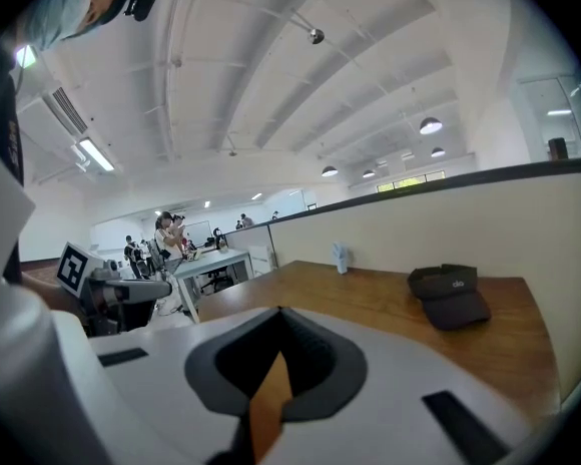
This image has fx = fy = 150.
Of the fan seen at (339, 258) and the spot at pixel (334, 302), which is a longer way from the camera? Tell me briefly. Answer: It would be the fan seen at (339, 258).
Depth reading at the spot at pixel (403, 293)? Tell me briefly. Answer: Its depth is about 35.3 centimeters.
What's the distance from my viewpoint to the spot at pixel (214, 168)? Tell me briefly. Answer: It's 385.5 centimeters away.
